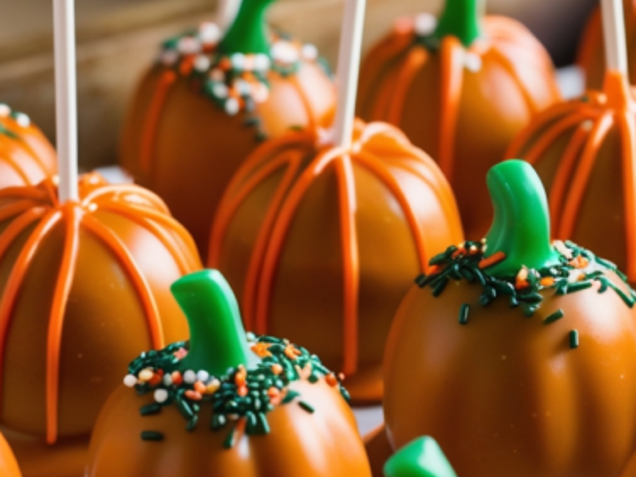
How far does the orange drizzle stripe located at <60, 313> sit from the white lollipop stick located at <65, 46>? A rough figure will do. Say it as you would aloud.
five centimetres
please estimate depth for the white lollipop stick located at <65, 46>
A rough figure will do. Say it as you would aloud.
thirty-seven centimetres
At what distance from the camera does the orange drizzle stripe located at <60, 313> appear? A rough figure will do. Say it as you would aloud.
thirty-eight centimetres
